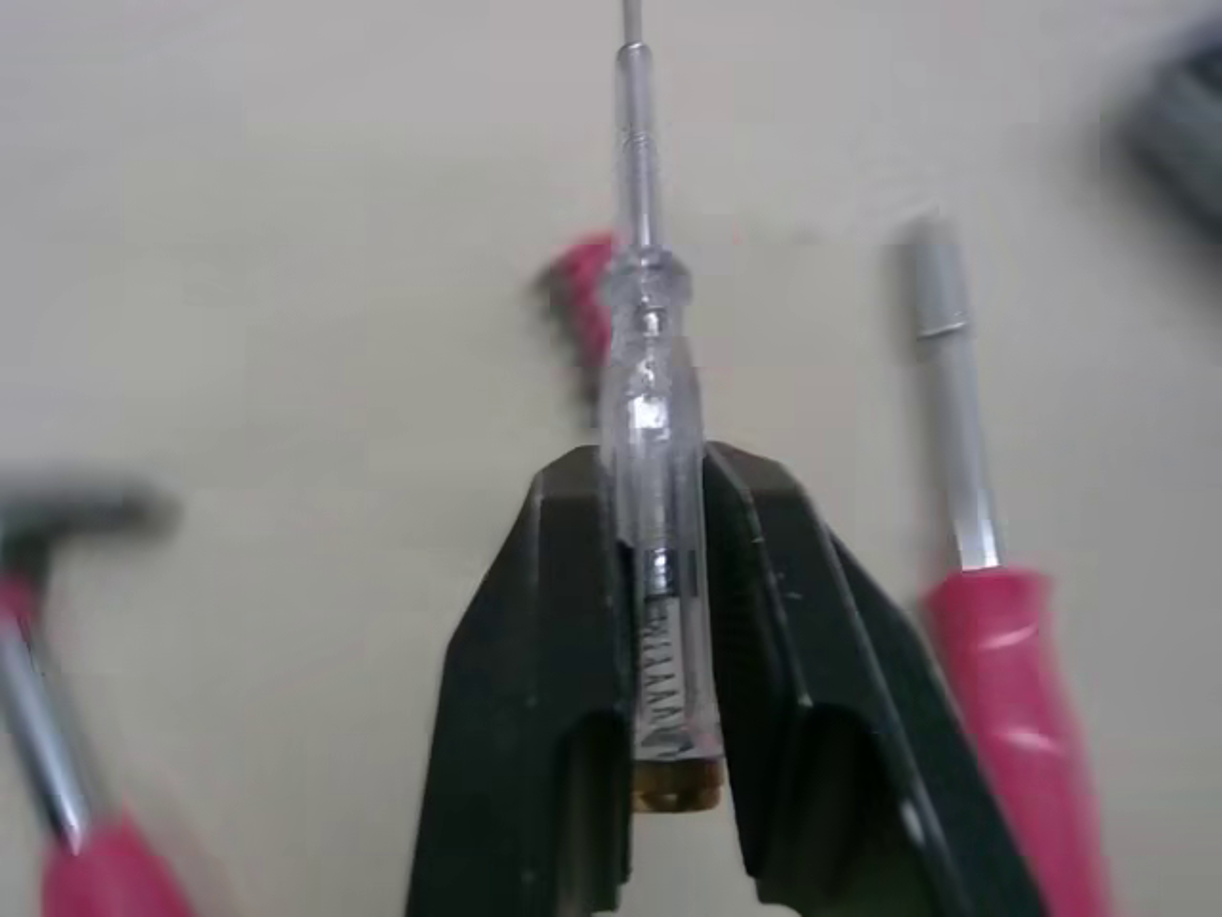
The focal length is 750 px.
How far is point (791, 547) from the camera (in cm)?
6.8
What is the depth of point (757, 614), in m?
0.06
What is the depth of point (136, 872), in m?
0.13
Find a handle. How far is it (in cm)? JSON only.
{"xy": [111, 877], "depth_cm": 13.1}
